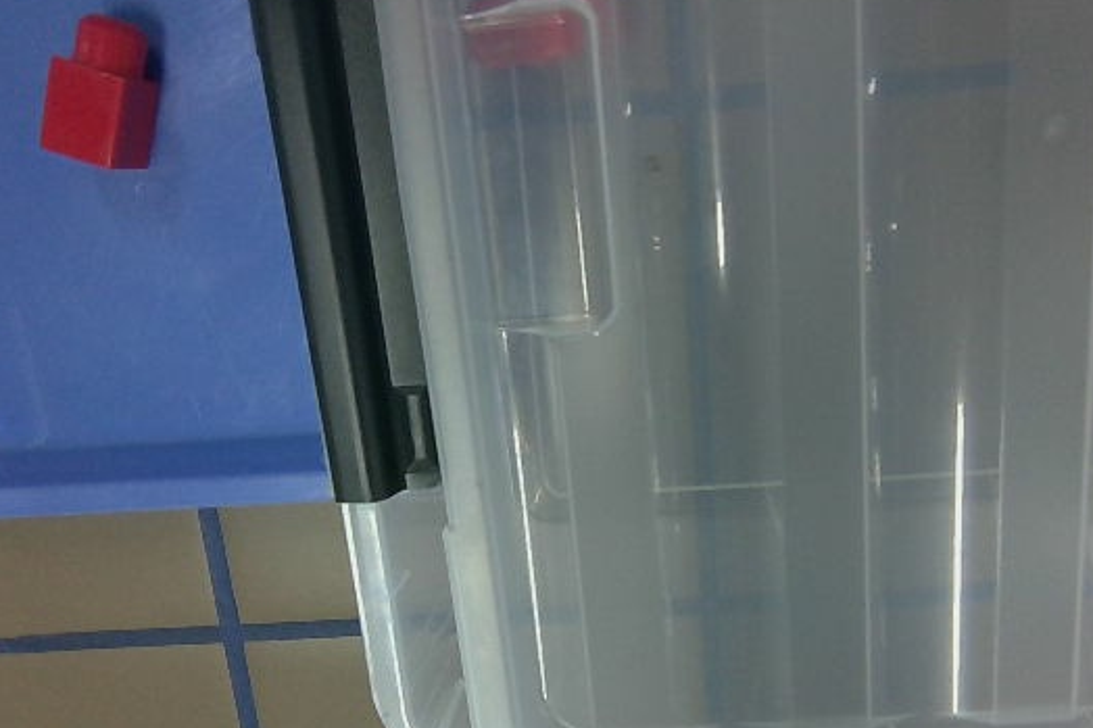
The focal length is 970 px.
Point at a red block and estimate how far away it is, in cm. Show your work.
Pixel: (99, 109)
Edges: (93, 165), (112, 18)
Apparent size = sqrt((112 - 93)^2 + (165 - 18)^2) = 148 px
Actual size: about 5.7 cm
Distance from the camera = focal length * actual size / apparent size = 970 * 5.7 / 148 = 37.4 cm
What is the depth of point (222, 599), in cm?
47.3
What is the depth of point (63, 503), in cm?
44.2
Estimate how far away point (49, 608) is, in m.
0.477
